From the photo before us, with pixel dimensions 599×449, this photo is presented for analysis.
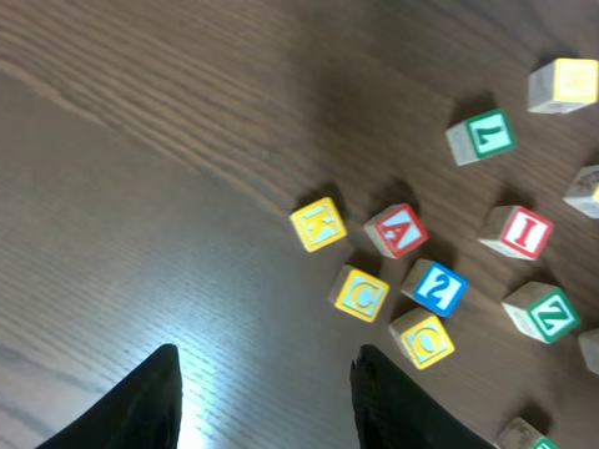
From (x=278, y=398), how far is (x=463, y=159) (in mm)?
231

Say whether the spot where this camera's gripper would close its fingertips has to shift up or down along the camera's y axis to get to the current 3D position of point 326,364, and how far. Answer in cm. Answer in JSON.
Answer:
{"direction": "down", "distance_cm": 7.6}

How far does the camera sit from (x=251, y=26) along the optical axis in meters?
0.31

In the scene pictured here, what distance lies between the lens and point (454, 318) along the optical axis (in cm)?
32.6

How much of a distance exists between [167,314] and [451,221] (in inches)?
9.14

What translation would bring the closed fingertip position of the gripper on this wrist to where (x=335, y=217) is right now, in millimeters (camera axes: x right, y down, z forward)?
(34, -39, 193)

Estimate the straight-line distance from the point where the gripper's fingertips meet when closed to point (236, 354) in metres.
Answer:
0.23

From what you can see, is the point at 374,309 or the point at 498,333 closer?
the point at 374,309

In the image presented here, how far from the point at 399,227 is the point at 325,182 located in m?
0.07

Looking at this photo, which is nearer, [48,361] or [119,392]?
[119,392]

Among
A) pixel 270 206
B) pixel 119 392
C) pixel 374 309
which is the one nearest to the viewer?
pixel 119 392

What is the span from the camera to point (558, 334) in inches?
11.85

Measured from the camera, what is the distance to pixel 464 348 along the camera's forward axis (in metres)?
0.33

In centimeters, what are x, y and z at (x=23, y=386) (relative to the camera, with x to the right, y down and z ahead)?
(-21.8, 12.8, 30.0)

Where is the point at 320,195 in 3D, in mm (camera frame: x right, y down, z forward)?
(15, -23, 318)

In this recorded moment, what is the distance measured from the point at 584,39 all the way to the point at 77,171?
16.11 inches

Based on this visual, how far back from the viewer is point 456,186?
1.070 feet

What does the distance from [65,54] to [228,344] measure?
262 millimetres

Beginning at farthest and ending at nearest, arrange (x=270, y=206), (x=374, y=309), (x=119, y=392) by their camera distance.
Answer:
(x=270, y=206), (x=374, y=309), (x=119, y=392)

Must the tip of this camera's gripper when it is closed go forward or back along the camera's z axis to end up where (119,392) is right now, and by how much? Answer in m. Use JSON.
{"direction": "back", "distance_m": 0.027}

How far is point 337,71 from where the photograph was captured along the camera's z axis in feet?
1.05

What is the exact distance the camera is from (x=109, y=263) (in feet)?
1.00

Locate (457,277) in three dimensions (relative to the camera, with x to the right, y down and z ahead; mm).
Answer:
(110, 37, 295)

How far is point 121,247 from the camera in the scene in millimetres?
305

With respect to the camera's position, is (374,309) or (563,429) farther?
(563,429)

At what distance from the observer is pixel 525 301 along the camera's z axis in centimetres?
30.9

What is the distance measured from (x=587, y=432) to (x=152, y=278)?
1.182ft
